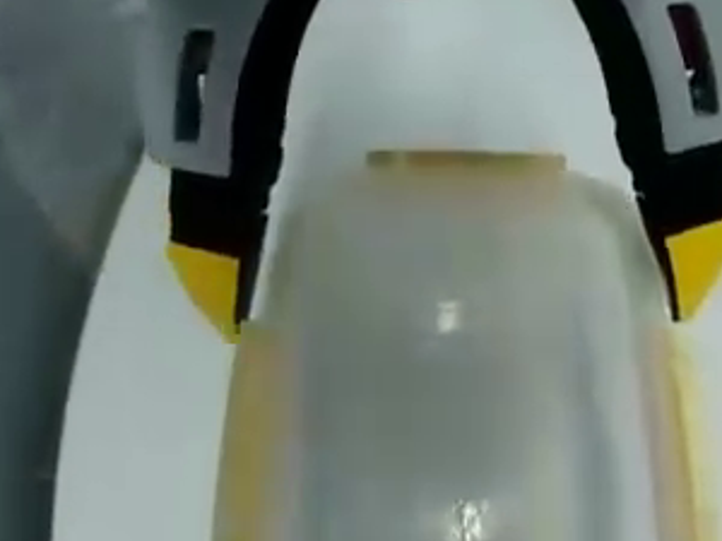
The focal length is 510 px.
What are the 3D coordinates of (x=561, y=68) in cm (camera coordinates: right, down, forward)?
(12.4, -14.0, 30.3)

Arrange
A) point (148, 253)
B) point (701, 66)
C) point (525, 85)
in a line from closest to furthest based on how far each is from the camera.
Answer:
point (701, 66)
point (148, 253)
point (525, 85)

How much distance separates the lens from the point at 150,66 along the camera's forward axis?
3.68 inches

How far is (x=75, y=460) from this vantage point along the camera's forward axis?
7.89 inches

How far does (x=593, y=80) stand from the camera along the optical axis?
293mm

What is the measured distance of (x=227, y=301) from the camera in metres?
0.15

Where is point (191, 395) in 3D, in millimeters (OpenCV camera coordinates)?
(-75, 50, 208)

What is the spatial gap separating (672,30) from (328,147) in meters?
0.21

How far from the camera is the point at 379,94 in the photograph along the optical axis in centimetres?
30.0

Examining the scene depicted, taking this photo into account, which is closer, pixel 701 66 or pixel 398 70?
pixel 701 66

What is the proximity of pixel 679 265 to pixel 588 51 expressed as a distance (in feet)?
0.87

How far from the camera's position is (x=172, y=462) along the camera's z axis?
0.634ft

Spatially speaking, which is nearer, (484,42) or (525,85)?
(525,85)

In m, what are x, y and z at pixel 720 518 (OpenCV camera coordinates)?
(0.138, 0.092, 0.144)

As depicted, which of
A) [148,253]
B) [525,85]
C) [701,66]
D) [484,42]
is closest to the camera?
[701,66]

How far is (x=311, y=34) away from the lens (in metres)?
0.36

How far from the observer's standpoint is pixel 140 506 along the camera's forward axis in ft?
0.61

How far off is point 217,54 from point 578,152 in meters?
0.22

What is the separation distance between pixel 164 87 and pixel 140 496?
6.53 inches

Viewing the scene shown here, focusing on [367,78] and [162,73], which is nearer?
[162,73]

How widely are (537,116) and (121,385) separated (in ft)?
0.85

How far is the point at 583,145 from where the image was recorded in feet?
0.85

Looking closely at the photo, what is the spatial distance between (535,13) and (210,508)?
39.0 cm
